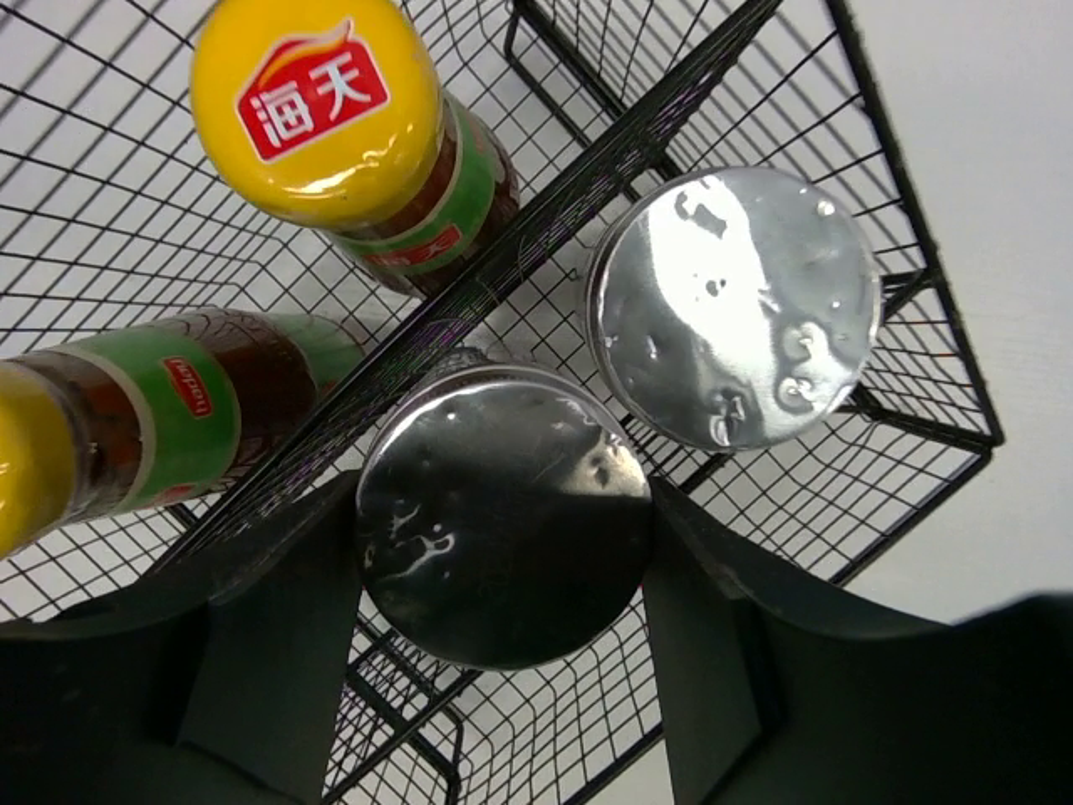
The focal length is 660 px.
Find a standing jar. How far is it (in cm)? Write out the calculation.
Location: (733, 307)
Opposite edges: (587, 311), (881, 311)
Span in the image = 881 − 587 = 294 px
Actual span ≈ 5.7 cm
Depth = focal length × actual span ÷ span in the image = 660 × 5.7 ÷ 294 = 12.8 cm
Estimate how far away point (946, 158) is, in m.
0.303
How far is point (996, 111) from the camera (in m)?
0.300
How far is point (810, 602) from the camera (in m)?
0.076
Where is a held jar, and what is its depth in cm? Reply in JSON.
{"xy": [503, 520], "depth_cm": 12.0}
